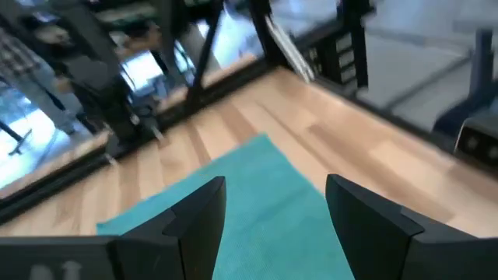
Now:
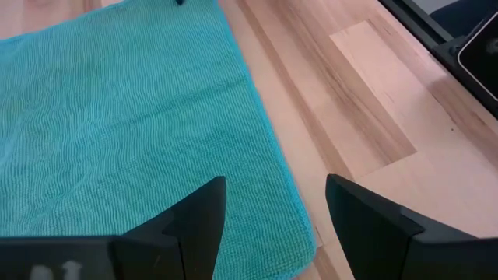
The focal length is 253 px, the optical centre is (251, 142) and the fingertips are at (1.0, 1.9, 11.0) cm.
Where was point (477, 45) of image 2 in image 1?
[463, 141]
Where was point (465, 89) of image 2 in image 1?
[474, 169]
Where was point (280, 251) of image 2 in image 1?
out of view
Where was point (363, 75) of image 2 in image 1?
[399, 172]
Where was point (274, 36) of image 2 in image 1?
[326, 155]
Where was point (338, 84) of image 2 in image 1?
[384, 179]
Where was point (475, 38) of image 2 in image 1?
[460, 137]
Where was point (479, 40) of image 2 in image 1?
[463, 139]
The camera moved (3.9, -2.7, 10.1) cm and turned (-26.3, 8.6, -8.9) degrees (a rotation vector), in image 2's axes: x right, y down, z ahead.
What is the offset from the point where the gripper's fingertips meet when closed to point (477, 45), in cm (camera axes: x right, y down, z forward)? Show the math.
Same point in image 1: (463, 141)
Lens distortion: small
Corrected for the turn = (463, 141) rotated by (26.3, -8.6, 8.9) degrees = (425, 54)
Shift in x = 425 - 477 = -52 px
Pixels from centre = 425 - 251 = 174 px
Depth = (focal length * move right - pixels from centre * move ahead) / shift = (253 * 3.9 - 174 * 10.1) / (-52) = (986.7 - 1757.4) / (-52) = -770.7 / (-52) = 14.8 cm
Right of the camera: about 13.4 cm
Down from the camera: about -5.8 cm
Offset = (right, down, depth) - fingertips = (13.4, -5.8, 14.8) - (1.0, 1.9, 11.0) = (12.4, -7.7, 3.8) cm
Would the fingertips close on that exact spot? no
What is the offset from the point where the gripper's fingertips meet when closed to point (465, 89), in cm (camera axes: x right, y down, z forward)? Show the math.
Same point in image 1: (474, 169)
Lens distortion: small
Corrected for the turn = (474, 169) rotated by (26.3, -8.6, 8.9) degrees = (421, 83)
Shift in x = 421 - 465 = -44 px
Pixels from centre = 421 - 251 = 170 px
Depth = (focal length * move right - pixels from centre * move ahead) / shift = (253 * 3.9 - 170 * 10.1) / (-44) = (986.7 - 1717) / (-44) = -730.3 / (-44) = 16.6 cm
Right of the camera: about 14.3 cm
Down from the camera: about -3.5 cm
Offset = (right, down, depth) - fingertips = (14.3, -3.5, 16.6) - (1.0, 1.9, 11.0) = (13.3, -5.4, 5.6) cm
Would the fingertips close on that exact spot? no
